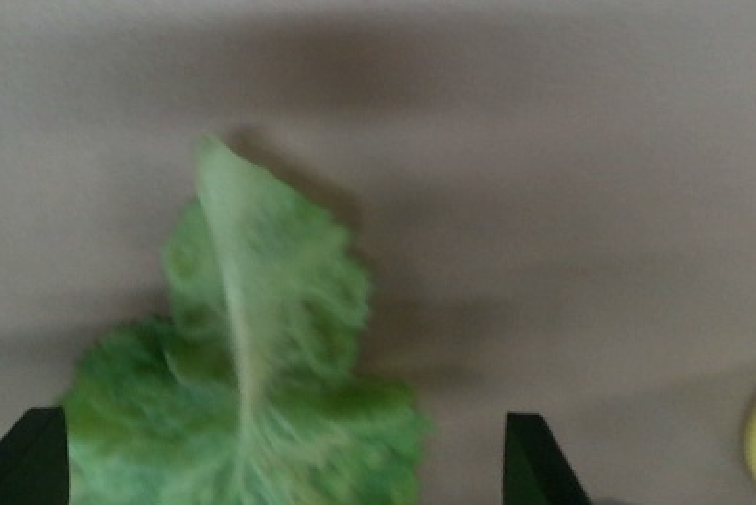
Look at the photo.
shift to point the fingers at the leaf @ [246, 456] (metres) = 0.02 left / 0.03 down
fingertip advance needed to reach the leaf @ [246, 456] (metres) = 0.05
